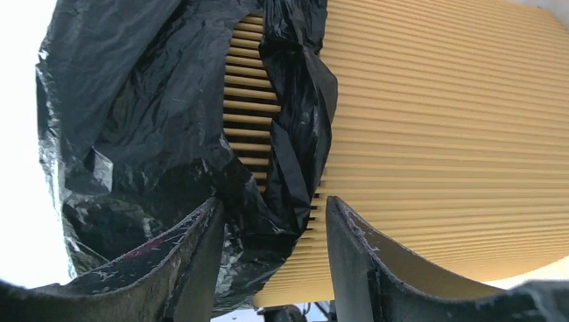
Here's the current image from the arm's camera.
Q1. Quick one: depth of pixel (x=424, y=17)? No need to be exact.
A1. 21 centimeters

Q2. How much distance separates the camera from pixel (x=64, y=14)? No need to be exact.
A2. 15 centimeters

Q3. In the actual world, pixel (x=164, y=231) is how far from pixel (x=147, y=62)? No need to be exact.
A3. 7 centimeters

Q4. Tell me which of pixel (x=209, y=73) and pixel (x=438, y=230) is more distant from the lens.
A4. Pixel (x=438, y=230)

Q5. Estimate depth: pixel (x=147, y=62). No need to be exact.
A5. 15 centimeters

